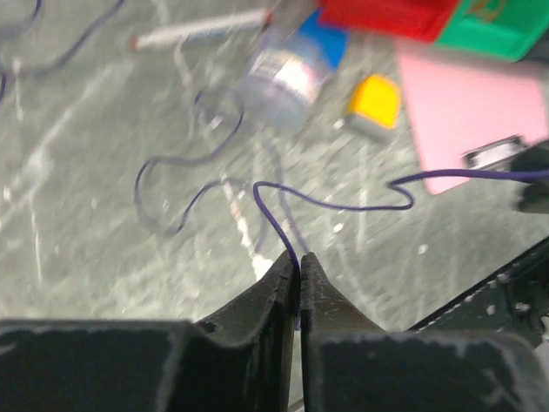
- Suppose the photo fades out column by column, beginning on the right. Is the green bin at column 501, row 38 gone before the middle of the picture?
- Yes.
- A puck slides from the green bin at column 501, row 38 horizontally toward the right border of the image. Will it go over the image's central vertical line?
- No.
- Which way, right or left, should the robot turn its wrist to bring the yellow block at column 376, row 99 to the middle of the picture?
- Right.
